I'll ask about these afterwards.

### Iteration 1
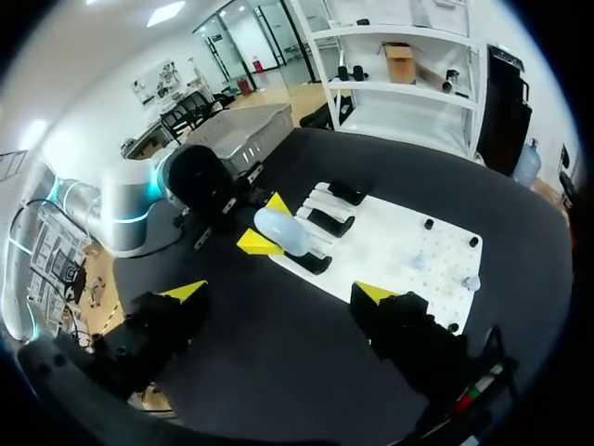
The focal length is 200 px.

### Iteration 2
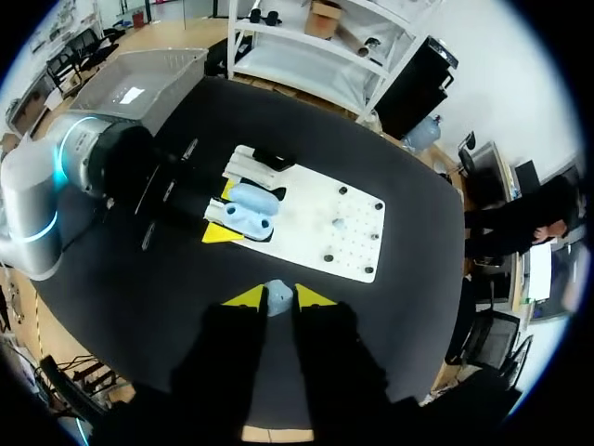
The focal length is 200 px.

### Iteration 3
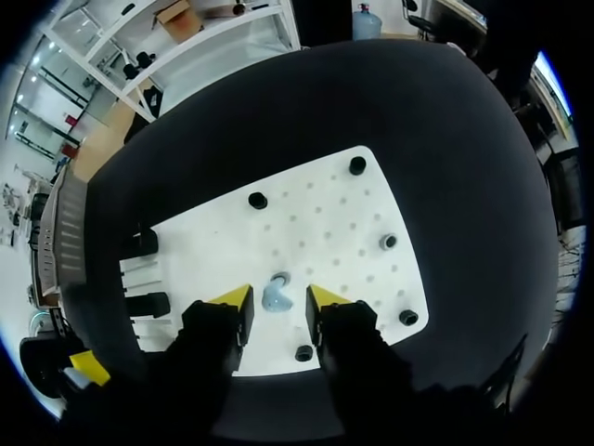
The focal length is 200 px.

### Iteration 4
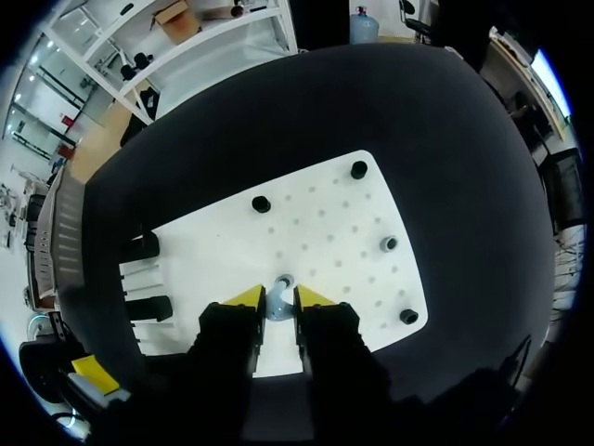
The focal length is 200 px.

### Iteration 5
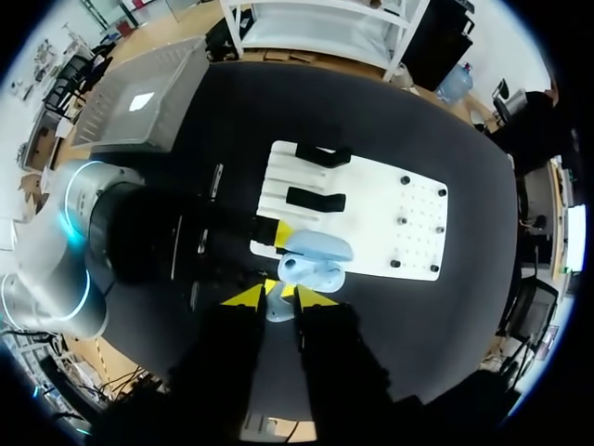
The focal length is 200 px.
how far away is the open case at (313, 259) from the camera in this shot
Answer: The open case at (313, 259) sits about 135 mm away.
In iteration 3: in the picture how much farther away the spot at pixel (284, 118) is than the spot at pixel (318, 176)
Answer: Something like 25 mm.
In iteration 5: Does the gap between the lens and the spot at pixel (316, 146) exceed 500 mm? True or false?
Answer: False.
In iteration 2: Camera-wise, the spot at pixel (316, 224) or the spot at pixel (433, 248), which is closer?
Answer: Closer: the spot at pixel (316, 224)
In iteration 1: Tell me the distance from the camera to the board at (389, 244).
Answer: The board at (389, 244) sits about 232 mm away.
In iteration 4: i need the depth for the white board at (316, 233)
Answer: Depth: 145 mm.
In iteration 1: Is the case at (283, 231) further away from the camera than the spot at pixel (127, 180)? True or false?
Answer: False.
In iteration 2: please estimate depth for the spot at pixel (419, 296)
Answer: 321 mm from the camera.
